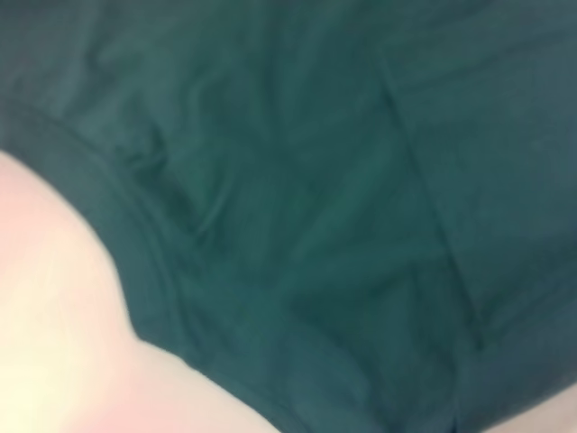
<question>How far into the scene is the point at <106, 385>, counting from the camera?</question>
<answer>around 24.1 cm</answer>
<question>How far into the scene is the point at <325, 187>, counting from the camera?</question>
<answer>around 23.6 cm</answer>
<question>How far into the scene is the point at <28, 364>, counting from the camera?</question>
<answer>around 25.5 cm</answer>
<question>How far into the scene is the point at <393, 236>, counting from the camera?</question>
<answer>around 22.3 cm</answer>
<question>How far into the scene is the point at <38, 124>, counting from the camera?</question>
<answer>around 28.1 cm</answer>
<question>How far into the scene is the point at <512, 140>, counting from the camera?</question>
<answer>around 21.6 cm</answer>
